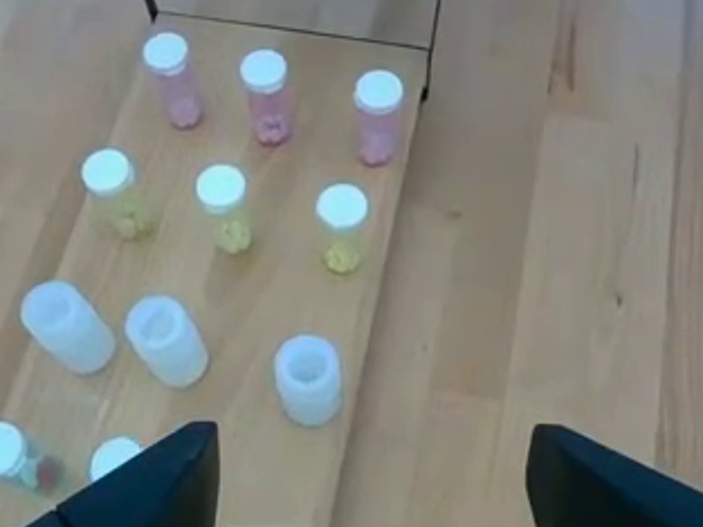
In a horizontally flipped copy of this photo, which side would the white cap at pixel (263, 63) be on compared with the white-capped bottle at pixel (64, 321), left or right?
left
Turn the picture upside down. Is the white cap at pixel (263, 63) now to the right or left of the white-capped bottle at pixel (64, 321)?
left
